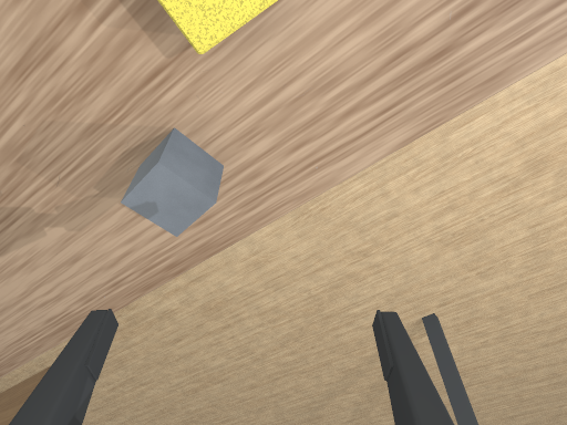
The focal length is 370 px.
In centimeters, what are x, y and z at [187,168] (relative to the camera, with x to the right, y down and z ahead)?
(-7.3, -3.3, 28.2)

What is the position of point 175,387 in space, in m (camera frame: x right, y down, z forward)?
(-0.749, 1.217, 2.565)

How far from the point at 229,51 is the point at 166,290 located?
177.8cm

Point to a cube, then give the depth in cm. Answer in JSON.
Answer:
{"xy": [175, 184], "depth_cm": 27.3}

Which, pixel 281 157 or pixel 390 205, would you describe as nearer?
pixel 281 157

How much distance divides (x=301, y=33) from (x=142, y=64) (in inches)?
4.59

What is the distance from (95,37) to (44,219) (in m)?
0.197

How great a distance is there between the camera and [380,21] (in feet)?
0.822

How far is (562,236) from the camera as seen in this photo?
1.647 meters

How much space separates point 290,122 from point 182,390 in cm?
273.6

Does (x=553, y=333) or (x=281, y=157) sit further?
(x=553, y=333)

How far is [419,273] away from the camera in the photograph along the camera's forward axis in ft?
5.923

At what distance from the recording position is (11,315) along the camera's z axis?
0.466m

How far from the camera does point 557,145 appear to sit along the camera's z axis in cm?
134.9

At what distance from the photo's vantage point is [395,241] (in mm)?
1662

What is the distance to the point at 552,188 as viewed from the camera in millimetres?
1476

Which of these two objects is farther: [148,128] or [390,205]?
[390,205]

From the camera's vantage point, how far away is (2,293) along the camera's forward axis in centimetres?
43.7
